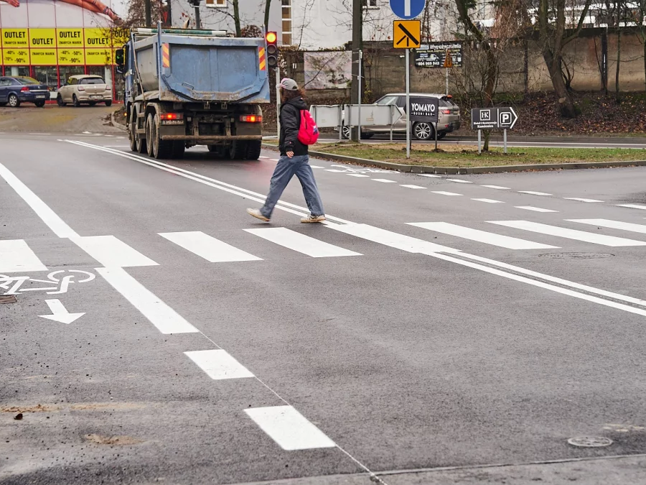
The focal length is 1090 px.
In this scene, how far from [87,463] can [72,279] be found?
16.8 ft

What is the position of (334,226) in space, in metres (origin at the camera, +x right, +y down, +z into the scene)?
(0.14, -0.20, 13.77)

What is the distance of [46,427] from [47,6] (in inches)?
2279

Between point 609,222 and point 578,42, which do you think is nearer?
point 609,222

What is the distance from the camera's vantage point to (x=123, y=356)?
6834mm

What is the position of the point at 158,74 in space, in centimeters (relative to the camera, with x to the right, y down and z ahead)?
(-381, -389, 2517)

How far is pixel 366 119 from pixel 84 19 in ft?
107

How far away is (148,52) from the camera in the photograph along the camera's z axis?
26307 millimetres

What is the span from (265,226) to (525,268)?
4446 millimetres

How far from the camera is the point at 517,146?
101ft

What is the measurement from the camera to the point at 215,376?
20.7 feet

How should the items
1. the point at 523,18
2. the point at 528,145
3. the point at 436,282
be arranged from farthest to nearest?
1. the point at 523,18
2. the point at 528,145
3. the point at 436,282

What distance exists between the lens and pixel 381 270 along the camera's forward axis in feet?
33.5

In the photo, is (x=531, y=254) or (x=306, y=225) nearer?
(x=531, y=254)

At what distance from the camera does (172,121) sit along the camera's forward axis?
996 inches

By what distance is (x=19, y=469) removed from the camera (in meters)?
4.75

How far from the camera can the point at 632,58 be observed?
40609 millimetres

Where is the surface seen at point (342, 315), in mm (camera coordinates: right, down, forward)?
(146, 543, 8063)

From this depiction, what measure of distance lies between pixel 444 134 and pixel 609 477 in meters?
31.3

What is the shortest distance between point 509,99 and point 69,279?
34380mm

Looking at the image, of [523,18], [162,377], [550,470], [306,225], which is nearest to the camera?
[550,470]

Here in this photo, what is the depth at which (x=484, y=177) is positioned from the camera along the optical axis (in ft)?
70.7

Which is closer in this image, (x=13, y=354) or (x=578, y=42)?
(x=13, y=354)
